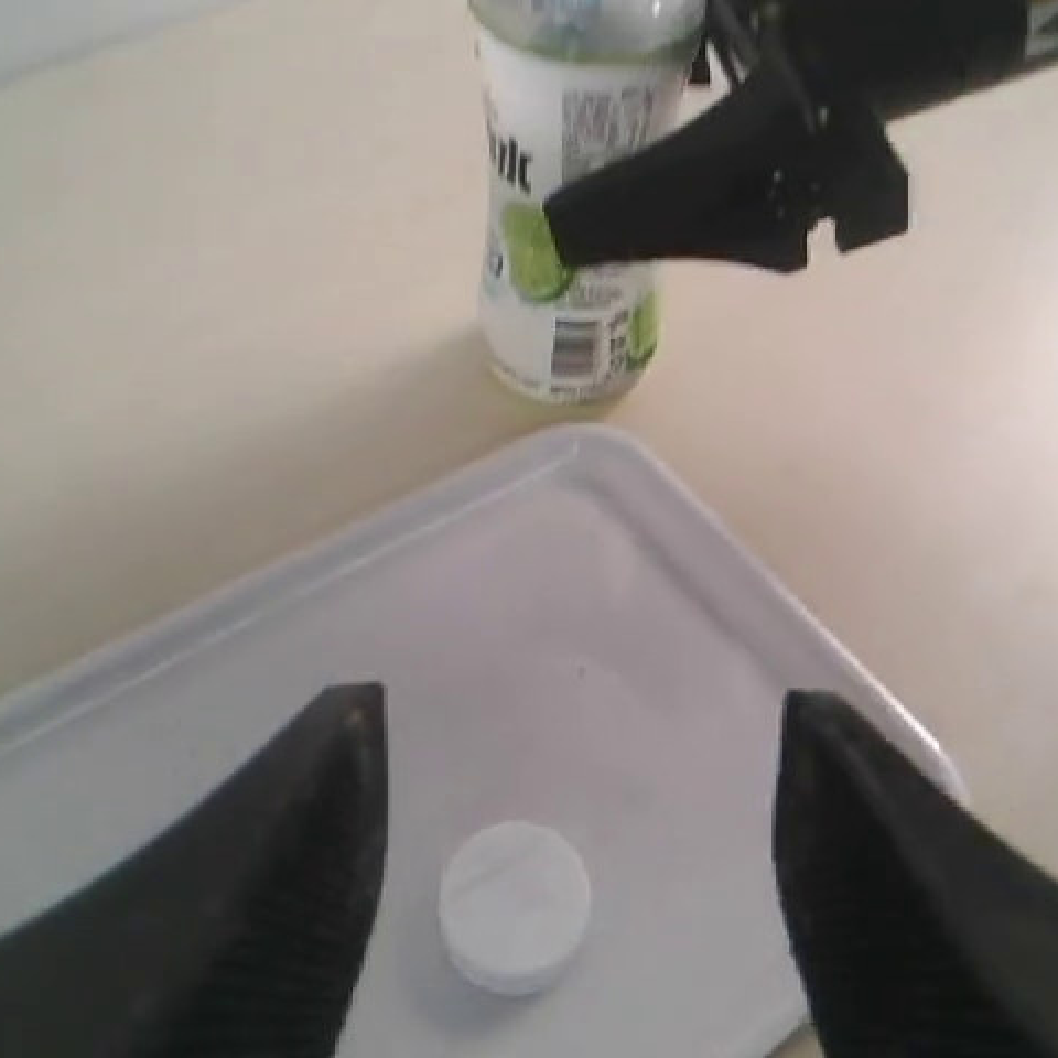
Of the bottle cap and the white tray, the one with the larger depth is the white tray.
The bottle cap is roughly 3.7 centimeters across.
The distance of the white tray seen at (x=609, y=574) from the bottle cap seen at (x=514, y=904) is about 10.5 centimeters.
